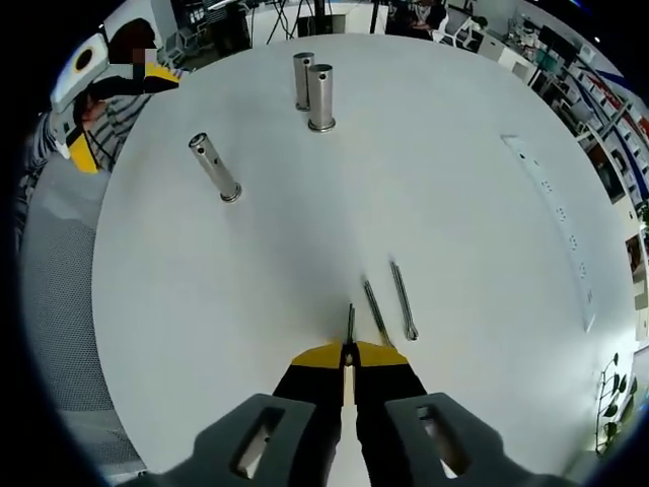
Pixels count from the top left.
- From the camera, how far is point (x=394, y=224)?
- 15.4 centimeters
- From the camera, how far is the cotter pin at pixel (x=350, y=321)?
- 13.0 centimeters
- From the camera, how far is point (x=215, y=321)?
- 12.8 centimeters
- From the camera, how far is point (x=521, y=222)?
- 15.9 centimeters
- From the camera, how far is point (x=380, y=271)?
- 14.2 centimeters
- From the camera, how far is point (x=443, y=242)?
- 15.0 centimeters
